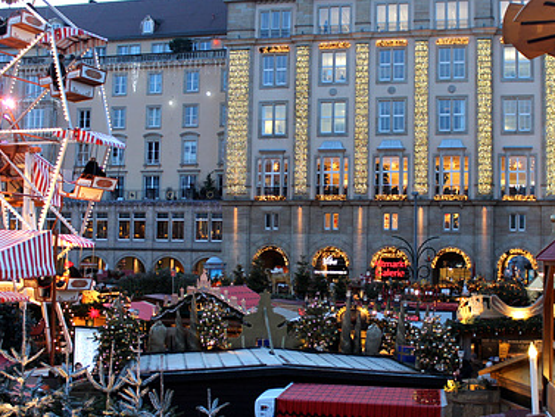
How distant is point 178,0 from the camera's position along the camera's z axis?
65.7 meters

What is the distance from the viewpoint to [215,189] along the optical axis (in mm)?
56831

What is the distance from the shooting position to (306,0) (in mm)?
48636

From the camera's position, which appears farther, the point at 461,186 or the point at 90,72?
the point at 461,186

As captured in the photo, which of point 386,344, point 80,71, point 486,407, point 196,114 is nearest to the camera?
point 486,407

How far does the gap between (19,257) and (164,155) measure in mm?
41048

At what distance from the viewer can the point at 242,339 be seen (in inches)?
684

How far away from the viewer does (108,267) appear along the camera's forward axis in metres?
58.0

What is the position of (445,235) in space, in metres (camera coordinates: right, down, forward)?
(10.61, 1.68, 45.67)

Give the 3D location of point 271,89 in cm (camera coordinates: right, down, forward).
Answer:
(-37, -802, 4939)

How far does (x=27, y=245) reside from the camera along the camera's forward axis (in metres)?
19.0

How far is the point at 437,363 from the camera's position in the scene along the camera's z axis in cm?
1530

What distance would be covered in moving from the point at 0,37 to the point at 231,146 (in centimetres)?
2467

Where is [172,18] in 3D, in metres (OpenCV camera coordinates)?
(-8.95, -16.34, 63.81)

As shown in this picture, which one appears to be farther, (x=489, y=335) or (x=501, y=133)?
(x=501, y=133)

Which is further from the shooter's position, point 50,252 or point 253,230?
point 253,230

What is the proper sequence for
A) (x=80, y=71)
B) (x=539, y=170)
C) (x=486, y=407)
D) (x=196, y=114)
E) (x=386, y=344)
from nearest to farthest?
(x=486, y=407)
(x=386, y=344)
(x=80, y=71)
(x=539, y=170)
(x=196, y=114)

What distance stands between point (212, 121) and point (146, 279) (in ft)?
63.5

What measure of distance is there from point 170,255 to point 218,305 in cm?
3920

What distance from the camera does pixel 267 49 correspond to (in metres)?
49.5

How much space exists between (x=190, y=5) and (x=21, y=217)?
140 feet

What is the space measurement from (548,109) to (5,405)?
41.5 meters

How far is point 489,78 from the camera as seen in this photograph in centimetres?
4546
